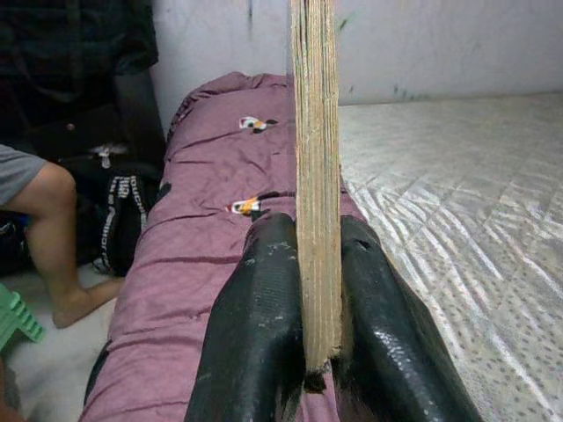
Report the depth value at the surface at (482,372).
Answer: About 47.2 centimeters.
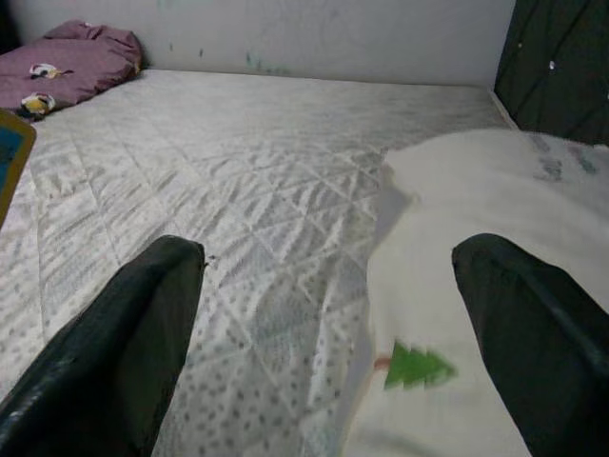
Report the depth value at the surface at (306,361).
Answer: About 40.9 centimeters.
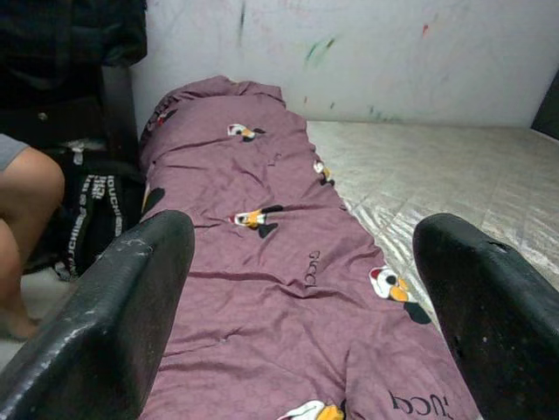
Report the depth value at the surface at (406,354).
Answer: About 47.9 centimeters.
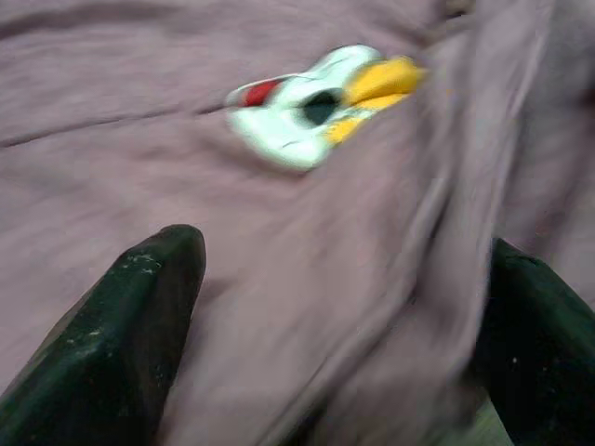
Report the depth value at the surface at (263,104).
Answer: About 16.0 centimeters.
